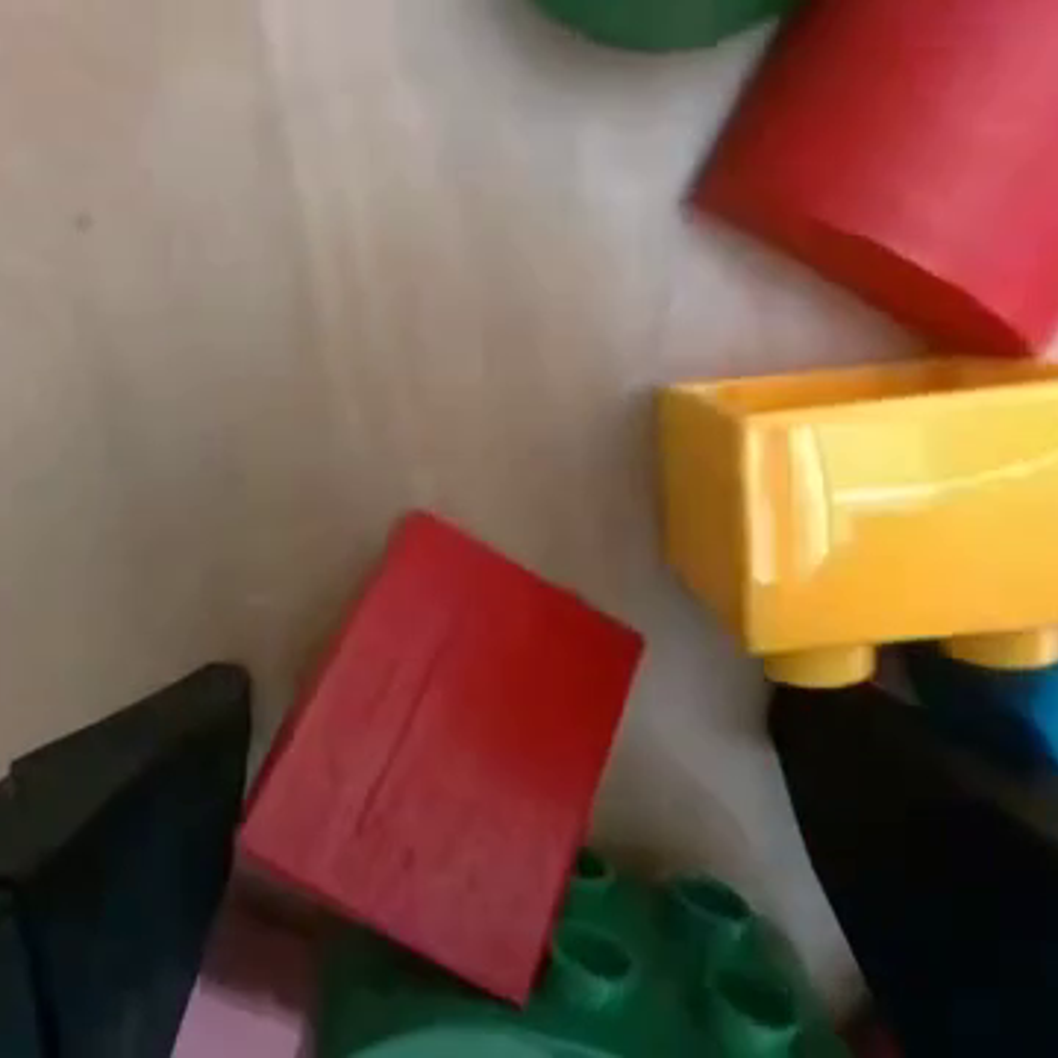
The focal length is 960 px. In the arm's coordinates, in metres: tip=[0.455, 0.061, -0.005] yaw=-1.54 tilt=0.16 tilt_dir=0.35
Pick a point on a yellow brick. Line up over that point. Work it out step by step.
Yellow brick: pixel (918, 504)
Going straight down, the gripper lands at: (530, 695)
Offset right in the image ≈ 0.028 m
Offset up in the image ≈ 0.027 m
Image right, in the arm's axes = (cos(yaw), sin(yaw)) = (cos(-1.54), sin(-1.54)) = (0.031, -1.000)
Image up, in the arm's axes = (-sin(yaw), cos(yaw)) = (1.000, 0.031)
Move = offset right × image right + offset up × image up = 0.028 × (0.031, -1.000) + 0.027 × (1.000, 0.031) = (0.028, -0.027) m
Goal = tip + move = (0.455, 0.061) + (0.028, -0.027) = (0.483, 0.034) m
Length of the move = √(0.028² + (-0.027)²) = 0.039 m
Lined up already (within 0.02 m)? 0.039 ≥ 0.02, so no
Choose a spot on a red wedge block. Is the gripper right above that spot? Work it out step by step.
Red wedge block: pixel (442, 745)
Going straight down, the gripper lands at: (530, 695)
Offset right in the image ≈ -0.009 m
Offset up in the image ≈ 0.003 m
Image right, in the arm's axes = (cos(yaw), sin(yaw)) = (cos(-1.54), sin(-1.54)) = (0.031, -1.000)
Image up, in the arm's axes = (-sin(yaw), cos(yaw)) = (1.000, 0.031)
Move = offset right × image right + offset up × image up = -0.009 × (0.031, -1.000) + 0.003 × (1.000, 0.031) = (0.003, 0.009) m
Goal = tip + move = (0.455, 0.061) + (0.003, 0.009) = (0.458, 0.070) m
Length of the move = √(0.003² + 0.009²) = 0.009 m
Lined up (within 0.02 m)? 0.009 < 0.02, so yes
